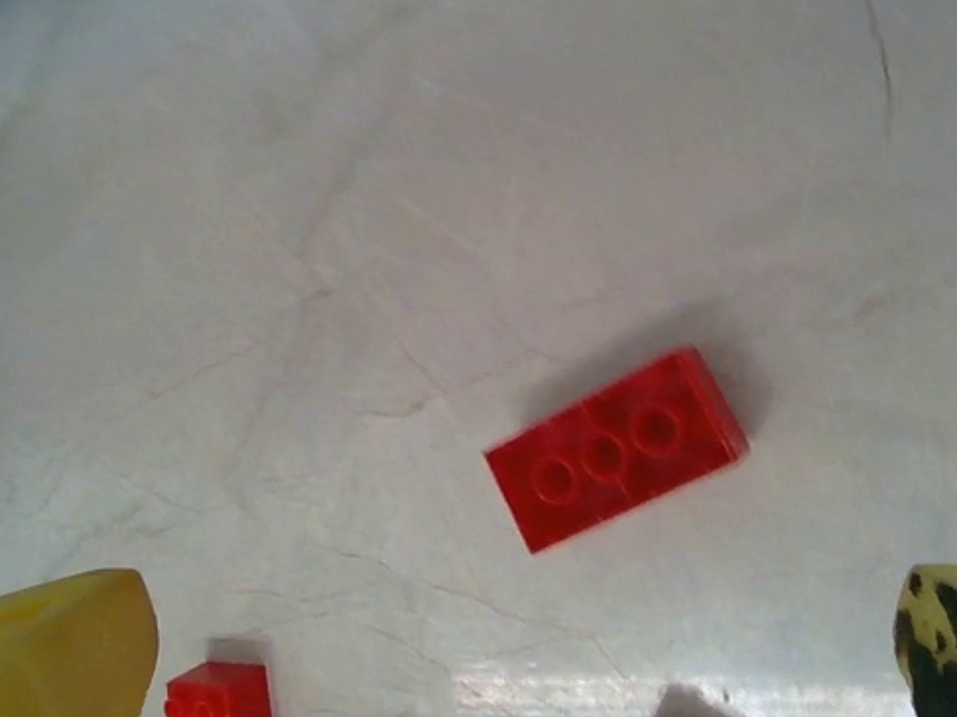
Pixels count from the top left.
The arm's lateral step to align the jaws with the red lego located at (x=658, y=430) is thirty-six millimetres to the right.
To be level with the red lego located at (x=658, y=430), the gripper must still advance ninety-nine millimetres.
